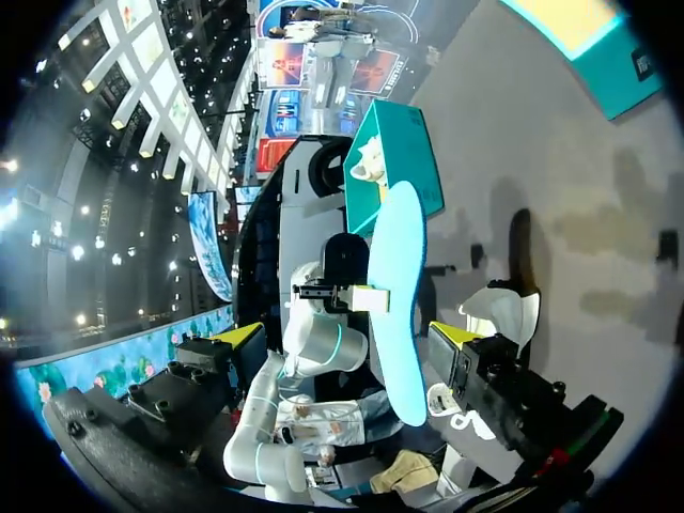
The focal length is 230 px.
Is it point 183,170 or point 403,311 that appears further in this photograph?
point 183,170

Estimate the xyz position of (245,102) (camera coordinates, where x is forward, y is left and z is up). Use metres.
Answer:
(5.966, 3.423, 4.867)

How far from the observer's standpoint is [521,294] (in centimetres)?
27.5

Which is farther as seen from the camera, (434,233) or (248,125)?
(248,125)

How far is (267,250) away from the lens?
2.702 metres

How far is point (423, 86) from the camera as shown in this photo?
0.481 metres

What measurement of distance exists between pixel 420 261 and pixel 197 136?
760.8 cm

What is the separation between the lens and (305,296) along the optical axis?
27.1 cm

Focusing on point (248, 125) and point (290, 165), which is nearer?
point (290, 165)

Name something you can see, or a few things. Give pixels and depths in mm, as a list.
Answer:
- insole (398,310): 191 mm

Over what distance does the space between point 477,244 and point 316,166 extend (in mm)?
2780

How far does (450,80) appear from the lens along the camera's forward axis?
0.376 metres

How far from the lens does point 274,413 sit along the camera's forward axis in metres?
0.473

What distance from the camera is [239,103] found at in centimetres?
587.8

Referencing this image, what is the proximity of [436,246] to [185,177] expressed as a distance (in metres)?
7.057

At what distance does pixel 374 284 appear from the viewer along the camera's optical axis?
9.15 inches

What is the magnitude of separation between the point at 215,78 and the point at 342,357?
27.884ft

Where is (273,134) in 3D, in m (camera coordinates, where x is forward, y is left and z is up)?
(5.807, 2.150, 3.274)
